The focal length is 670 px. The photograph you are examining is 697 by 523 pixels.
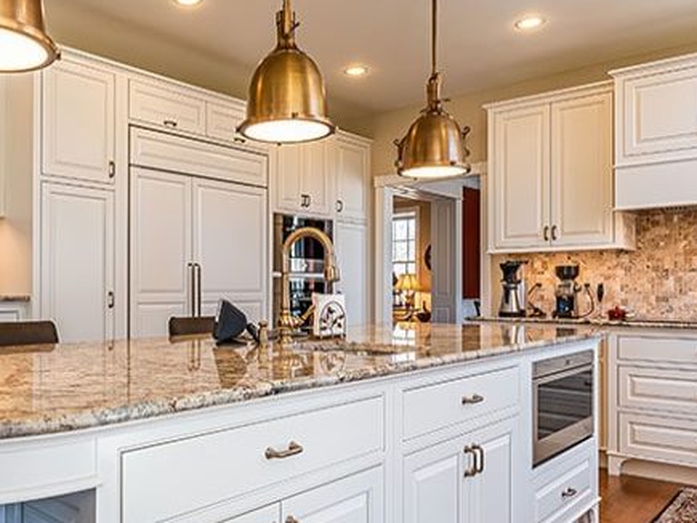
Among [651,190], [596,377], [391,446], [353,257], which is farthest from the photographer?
[353,257]

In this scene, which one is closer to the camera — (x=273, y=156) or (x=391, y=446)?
(x=391, y=446)

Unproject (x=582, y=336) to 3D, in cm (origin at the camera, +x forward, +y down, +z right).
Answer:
(317, 34, 100)

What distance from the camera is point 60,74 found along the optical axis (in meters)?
3.52

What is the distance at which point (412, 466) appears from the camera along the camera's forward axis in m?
1.89

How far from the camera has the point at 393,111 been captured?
6.22 m

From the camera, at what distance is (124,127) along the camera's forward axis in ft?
12.7

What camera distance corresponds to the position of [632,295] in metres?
4.93

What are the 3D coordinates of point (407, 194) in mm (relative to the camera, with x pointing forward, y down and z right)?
(6955, -652, 533)

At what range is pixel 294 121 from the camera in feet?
7.69

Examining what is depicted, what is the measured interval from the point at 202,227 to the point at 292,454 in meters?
3.12

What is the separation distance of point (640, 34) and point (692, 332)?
1905 mm

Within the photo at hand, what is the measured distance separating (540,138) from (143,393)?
4.25 meters

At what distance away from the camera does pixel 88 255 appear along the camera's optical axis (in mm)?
3639

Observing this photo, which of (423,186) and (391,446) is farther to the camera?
(423,186)

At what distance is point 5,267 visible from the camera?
3.56 meters

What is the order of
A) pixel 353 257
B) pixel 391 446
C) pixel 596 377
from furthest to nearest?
pixel 353 257
pixel 596 377
pixel 391 446

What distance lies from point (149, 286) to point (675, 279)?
3.39m

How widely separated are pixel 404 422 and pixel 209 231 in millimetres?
2865

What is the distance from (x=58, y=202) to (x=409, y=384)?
8.13ft

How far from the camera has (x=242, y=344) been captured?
224 cm

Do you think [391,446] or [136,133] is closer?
[391,446]

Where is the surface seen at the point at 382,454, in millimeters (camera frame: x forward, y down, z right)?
(1759, 503, 75)
